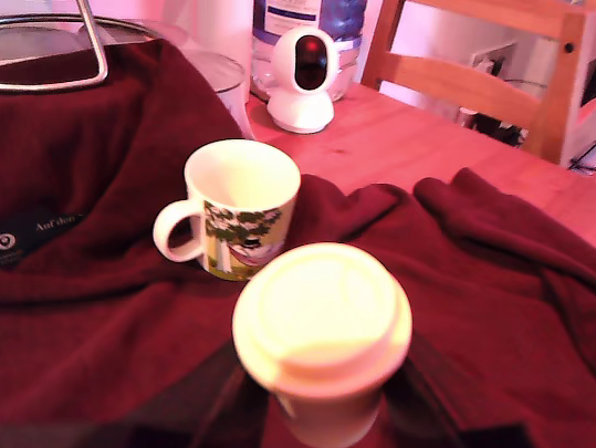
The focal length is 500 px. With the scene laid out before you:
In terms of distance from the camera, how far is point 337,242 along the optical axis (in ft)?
1.361

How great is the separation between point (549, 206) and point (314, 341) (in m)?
0.514

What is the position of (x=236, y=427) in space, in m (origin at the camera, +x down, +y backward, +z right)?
(0.037, -0.093, -0.011)

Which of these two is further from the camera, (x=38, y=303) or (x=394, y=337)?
(x=38, y=303)

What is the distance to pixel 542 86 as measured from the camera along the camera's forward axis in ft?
4.544

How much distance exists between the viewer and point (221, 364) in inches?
3.92

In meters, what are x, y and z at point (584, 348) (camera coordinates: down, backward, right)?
(0.089, -0.355, 0.203)

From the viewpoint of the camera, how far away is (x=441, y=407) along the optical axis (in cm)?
8.1

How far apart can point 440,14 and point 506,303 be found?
0.867m

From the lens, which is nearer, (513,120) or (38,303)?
(38,303)

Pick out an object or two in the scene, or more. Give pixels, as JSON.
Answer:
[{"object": "coffee cup", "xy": [236, 206]}]

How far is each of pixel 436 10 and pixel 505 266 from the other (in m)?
0.804

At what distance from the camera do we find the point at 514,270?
412 millimetres

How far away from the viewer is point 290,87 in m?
0.587

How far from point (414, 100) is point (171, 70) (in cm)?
65.7

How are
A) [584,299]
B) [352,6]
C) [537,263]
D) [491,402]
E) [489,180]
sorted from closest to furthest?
1. [491,402]
2. [584,299]
3. [537,263]
4. [489,180]
5. [352,6]

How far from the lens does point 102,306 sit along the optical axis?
0.349m

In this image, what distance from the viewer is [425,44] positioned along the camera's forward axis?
1.065 m
